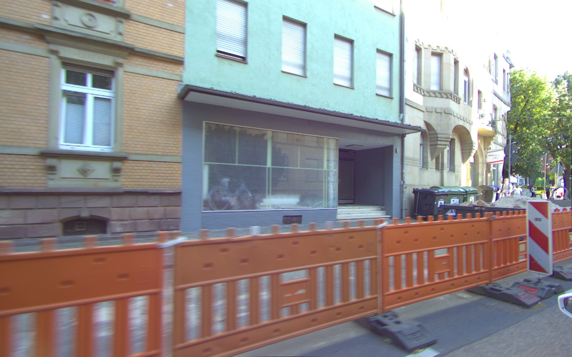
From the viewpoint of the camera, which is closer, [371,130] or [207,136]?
[207,136]

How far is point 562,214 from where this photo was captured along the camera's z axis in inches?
234

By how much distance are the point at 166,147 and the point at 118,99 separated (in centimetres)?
156

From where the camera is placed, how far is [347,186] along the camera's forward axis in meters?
14.4

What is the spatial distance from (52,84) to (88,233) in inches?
136

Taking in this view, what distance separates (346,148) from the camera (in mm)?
14358

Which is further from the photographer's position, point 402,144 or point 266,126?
point 402,144

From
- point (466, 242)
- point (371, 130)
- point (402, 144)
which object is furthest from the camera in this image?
point (402, 144)

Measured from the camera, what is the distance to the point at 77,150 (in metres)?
6.91

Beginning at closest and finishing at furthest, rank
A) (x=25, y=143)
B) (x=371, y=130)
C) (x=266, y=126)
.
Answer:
1. (x=25, y=143)
2. (x=266, y=126)
3. (x=371, y=130)

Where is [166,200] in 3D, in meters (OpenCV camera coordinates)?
(-3.29, 0.52, 7.93)

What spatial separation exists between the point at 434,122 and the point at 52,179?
15.0m

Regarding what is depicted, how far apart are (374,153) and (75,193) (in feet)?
36.5

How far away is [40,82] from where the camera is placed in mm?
6652

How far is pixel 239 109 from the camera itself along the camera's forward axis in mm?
9072

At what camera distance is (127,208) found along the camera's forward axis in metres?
7.47

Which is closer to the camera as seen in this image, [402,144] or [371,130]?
[371,130]

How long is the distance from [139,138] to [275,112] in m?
4.14

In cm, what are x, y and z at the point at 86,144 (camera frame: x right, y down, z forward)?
(-497, -86, 723)

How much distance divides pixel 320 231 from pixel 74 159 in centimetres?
677

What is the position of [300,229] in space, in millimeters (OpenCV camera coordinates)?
(372, 1477, 9210)

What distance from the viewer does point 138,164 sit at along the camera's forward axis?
763 centimetres

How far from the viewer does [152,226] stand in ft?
25.4
